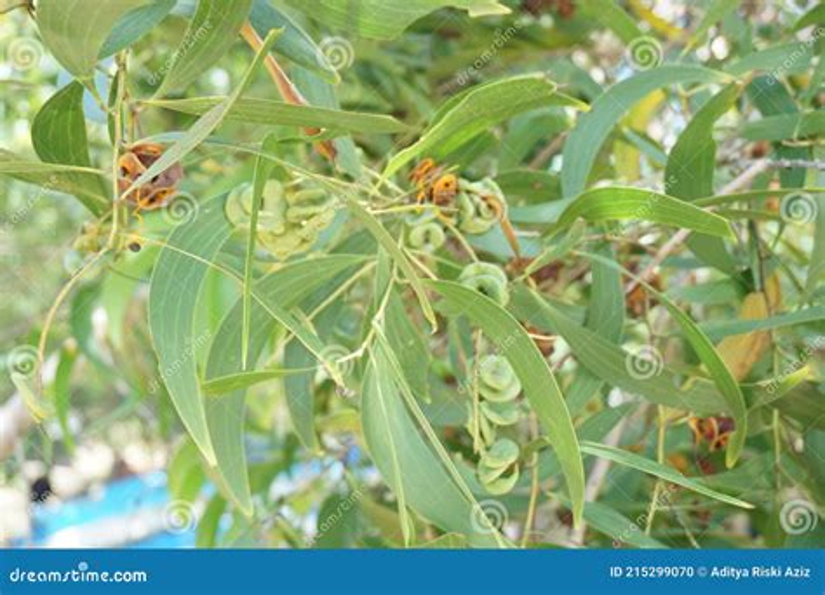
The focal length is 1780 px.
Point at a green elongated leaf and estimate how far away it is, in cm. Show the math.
Location: (180, 312)
Endpoints: (201, 204), (207, 461)
Size in the image = √((207 − 201)² + (461 − 204)²) = 257 px
Real size ≈ 14.5 cm
Depth = focal length × real size / size in the image = 1780 × 14.5 / 257 = 100.4 cm
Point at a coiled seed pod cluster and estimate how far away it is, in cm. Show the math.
Location: (495, 420)
Endpoints: (496, 355), (498, 493)
Size in the image = √((498 − 496)² + (493 − 355)²) = 138 px
Real size ≈ 7.9 cm
Depth = focal length × real size / size in the image = 1780 × 7.9 / 138 = 101.9 cm
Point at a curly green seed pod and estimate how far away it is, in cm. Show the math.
Location: (282, 216)
Endpoints: (227, 209), (329, 221)
Size in the image = √((329 − 227)² + (221 − 209)²) = 103 px
Real size ≈ 5.9 cm
Depth = focal length × real size / size in the image = 1780 × 5.9 / 103 = 102.0 cm
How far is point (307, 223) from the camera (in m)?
1.01
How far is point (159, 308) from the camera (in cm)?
99.8
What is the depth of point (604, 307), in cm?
115.9
